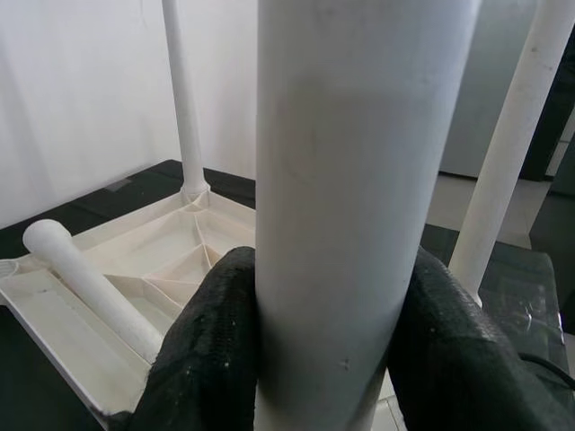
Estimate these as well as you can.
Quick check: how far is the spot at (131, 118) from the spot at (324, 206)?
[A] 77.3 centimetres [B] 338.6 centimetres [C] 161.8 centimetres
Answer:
A
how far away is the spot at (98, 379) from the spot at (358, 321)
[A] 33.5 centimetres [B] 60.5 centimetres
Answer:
A
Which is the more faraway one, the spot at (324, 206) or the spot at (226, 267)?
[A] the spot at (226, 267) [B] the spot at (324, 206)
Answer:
A
